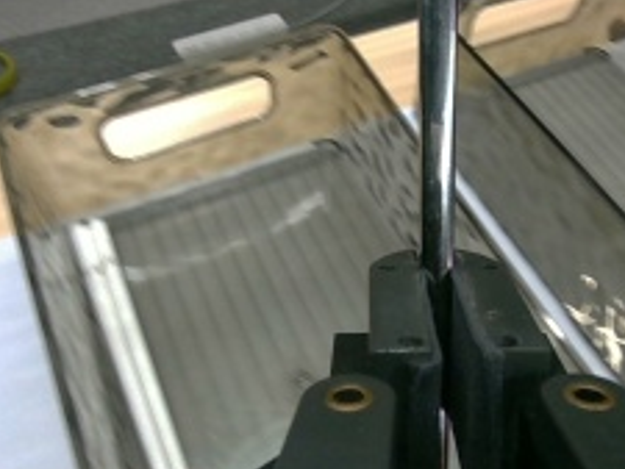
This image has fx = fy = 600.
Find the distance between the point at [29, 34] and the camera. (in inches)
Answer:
57.9 inches
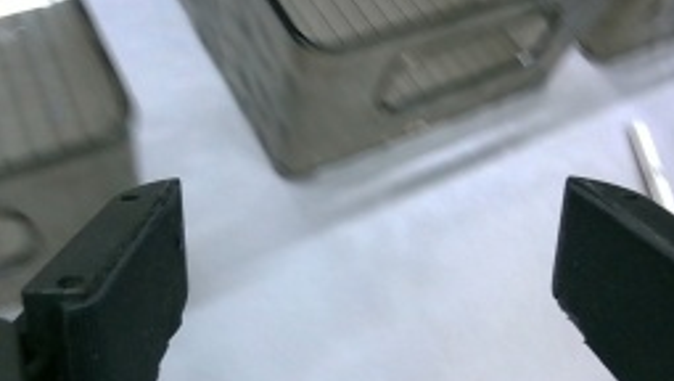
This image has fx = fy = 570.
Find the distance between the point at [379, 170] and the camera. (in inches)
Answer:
9.6 inches
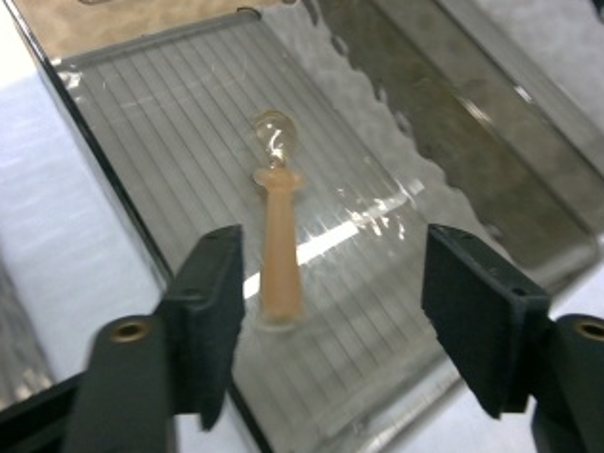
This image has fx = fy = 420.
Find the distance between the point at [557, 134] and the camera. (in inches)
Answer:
7.6 inches
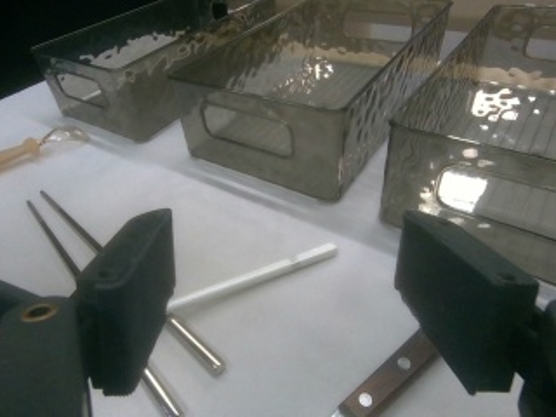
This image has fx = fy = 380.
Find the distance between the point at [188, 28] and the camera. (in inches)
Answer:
22.0 inches
